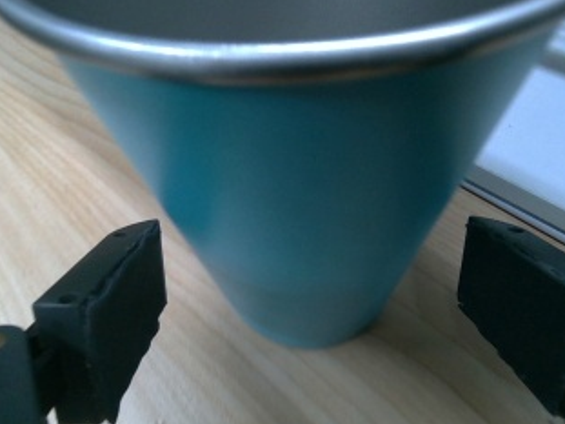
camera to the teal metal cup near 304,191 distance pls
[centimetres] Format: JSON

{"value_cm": 5.9}

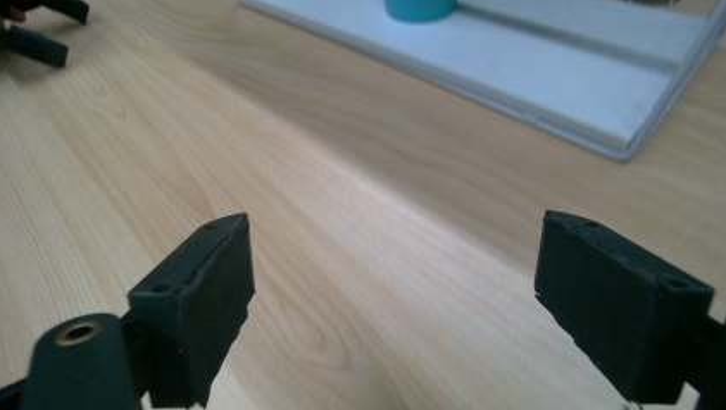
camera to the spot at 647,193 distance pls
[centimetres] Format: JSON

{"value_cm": 19.9}

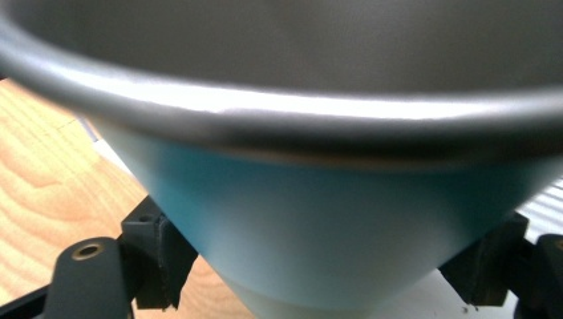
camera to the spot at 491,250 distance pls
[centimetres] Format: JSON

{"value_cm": 6.7}

